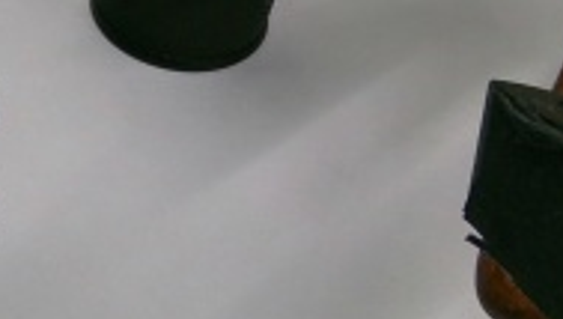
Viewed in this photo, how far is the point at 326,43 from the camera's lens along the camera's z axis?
0.31 m

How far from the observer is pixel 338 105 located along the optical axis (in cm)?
28.6

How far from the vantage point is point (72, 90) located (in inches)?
9.86

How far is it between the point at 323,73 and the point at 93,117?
0.11 meters

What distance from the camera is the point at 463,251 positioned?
0.26 metres

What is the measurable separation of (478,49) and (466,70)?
0.80 inches

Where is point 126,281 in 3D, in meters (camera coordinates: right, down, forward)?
(-0.051, 0.040, 0.209)

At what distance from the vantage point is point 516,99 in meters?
0.10

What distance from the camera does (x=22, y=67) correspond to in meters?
0.25

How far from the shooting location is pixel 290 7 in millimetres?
320

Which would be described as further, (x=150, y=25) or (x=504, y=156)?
(x=150, y=25)

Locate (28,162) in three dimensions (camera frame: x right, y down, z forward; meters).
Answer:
(-0.091, 0.001, 0.224)

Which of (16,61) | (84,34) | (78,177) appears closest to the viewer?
(78,177)

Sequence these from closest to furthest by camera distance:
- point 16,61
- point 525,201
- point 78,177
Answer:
point 525,201 → point 78,177 → point 16,61

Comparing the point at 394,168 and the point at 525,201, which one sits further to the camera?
the point at 394,168

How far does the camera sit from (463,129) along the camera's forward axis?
0.30 m

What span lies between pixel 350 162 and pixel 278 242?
5.2 centimetres

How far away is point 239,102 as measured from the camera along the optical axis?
27.1 centimetres

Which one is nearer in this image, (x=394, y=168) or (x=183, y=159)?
(x=183, y=159)

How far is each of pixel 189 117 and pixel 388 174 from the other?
83mm

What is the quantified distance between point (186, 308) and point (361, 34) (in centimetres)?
17.1

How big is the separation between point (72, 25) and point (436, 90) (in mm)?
168

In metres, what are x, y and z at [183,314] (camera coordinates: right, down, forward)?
(-0.032, 0.049, 0.208)
